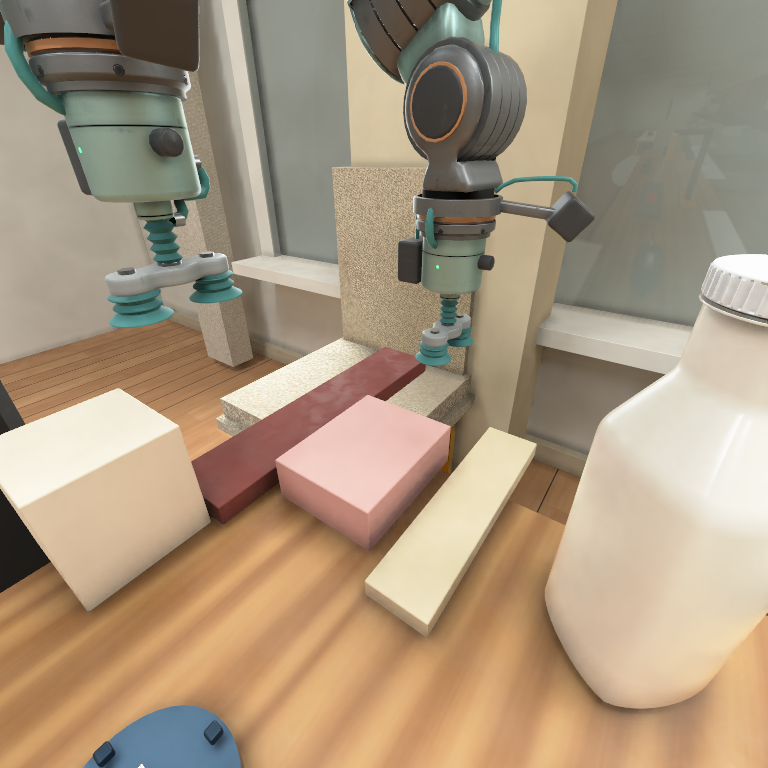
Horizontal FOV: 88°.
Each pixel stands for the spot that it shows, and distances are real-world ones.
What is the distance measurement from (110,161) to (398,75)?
8.43 inches

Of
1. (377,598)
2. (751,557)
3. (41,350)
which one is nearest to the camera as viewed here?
(751,557)

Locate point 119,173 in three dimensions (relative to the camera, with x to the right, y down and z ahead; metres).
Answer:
(-0.123, -0.098, 0.183)

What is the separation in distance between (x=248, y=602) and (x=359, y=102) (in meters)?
1.281

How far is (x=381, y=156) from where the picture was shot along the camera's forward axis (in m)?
1.169

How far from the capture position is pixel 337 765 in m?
0.275

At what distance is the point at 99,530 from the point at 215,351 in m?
2.247

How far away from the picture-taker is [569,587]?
0.316 metres

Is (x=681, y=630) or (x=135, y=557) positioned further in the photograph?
(x=135, y=557)

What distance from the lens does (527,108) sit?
909 mm

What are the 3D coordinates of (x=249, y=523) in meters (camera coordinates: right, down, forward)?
(-0.157, 0.163, 0.458)

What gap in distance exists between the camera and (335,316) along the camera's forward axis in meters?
2.140

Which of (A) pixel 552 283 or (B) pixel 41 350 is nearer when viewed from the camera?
(A) pixel 552 283

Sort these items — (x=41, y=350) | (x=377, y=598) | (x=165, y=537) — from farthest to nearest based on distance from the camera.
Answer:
1. (x=41, y=350)
2. (x=165, y=537)
3. (x=377, y=598)

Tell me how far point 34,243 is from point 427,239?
3.278 meters

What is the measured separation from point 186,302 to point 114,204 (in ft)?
2.623

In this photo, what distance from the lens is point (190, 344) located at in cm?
280.2

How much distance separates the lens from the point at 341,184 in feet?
4.144

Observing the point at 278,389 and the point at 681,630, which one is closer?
the point at 681,630

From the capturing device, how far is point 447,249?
30.8cm

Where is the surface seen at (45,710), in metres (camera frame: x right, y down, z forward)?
(-0.262, 0.253, 0.304)

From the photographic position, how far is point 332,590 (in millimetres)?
386

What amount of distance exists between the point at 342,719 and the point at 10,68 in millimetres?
3500
